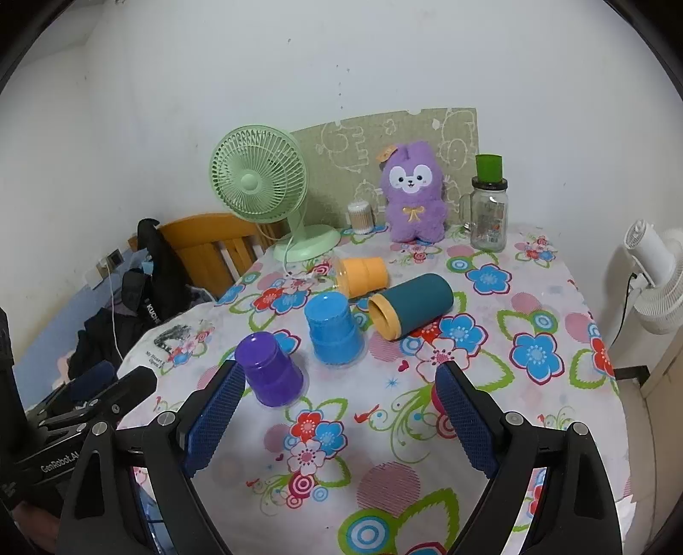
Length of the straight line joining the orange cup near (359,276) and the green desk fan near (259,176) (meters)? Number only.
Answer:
0.27
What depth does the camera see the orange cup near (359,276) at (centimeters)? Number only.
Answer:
40
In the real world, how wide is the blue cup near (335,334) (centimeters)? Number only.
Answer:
6
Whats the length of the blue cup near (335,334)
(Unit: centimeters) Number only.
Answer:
9
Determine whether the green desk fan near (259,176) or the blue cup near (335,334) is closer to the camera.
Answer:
blue cup
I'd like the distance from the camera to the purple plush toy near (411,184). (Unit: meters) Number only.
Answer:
0.50
